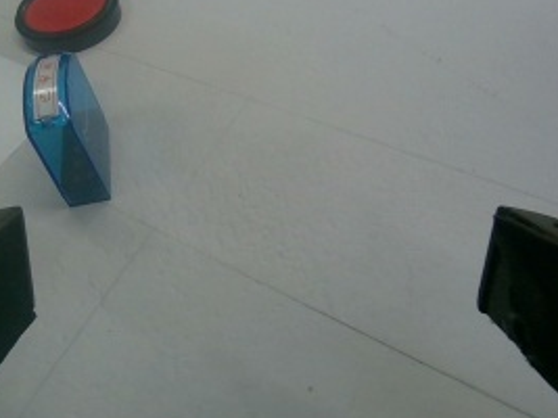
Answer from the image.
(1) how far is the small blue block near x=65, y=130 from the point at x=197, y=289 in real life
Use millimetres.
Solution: 85 millimetres
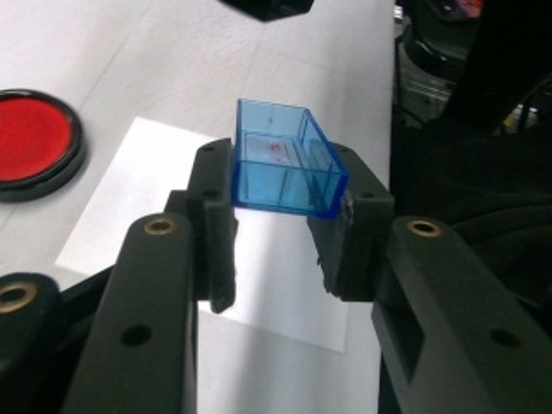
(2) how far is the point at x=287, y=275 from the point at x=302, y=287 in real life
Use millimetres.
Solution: 10 millimetres
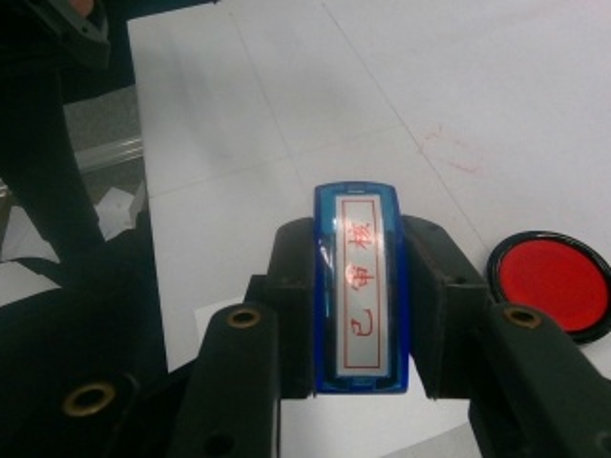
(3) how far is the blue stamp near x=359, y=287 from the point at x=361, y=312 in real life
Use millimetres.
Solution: 5 millimetres
